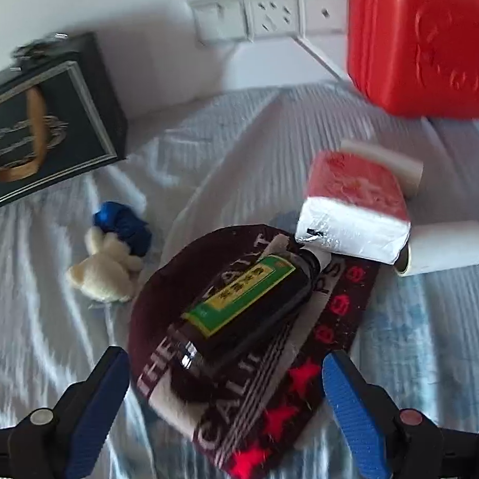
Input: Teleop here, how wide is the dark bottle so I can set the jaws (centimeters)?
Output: 4.7 centimeters
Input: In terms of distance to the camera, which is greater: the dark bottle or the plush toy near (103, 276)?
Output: the plush toy
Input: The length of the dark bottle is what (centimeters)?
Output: 14.6 centimeters
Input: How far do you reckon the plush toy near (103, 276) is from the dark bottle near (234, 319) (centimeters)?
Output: 13.0 centimeters
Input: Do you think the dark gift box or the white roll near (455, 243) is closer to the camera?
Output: the white roll
